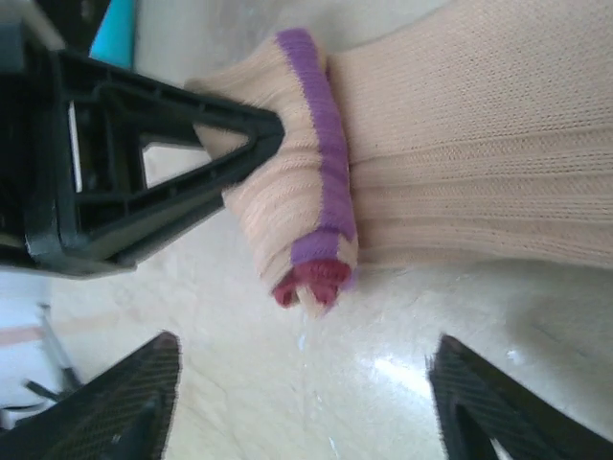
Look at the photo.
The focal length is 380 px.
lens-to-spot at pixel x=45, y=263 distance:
12.2 cm
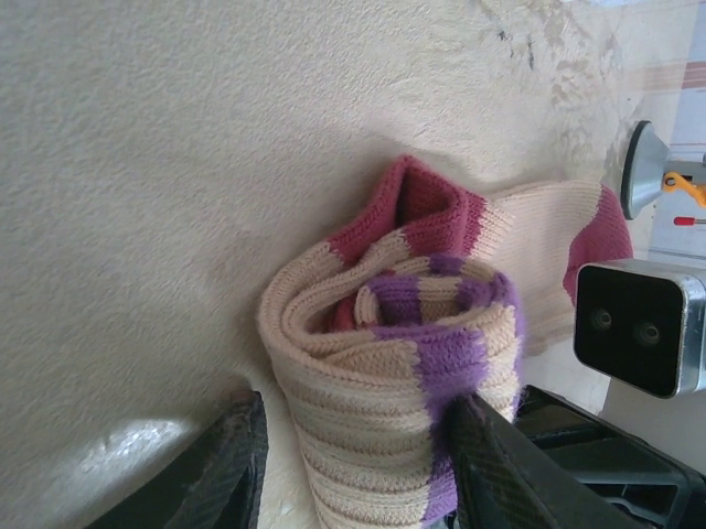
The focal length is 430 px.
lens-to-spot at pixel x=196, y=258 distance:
8.1 cm
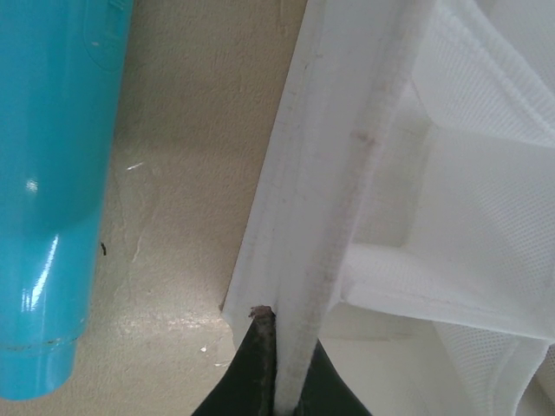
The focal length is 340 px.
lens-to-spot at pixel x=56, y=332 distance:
10.9 cm
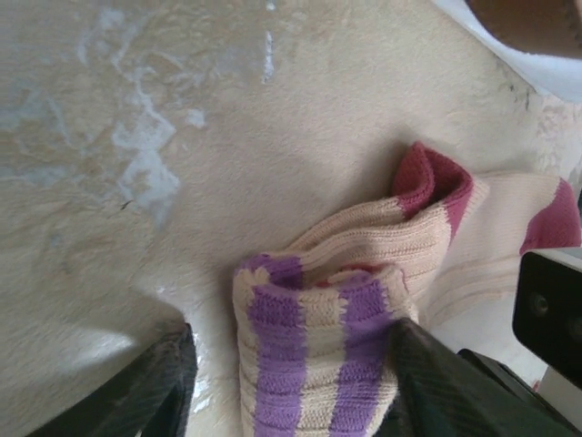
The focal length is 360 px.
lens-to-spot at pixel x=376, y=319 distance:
8.7 cm
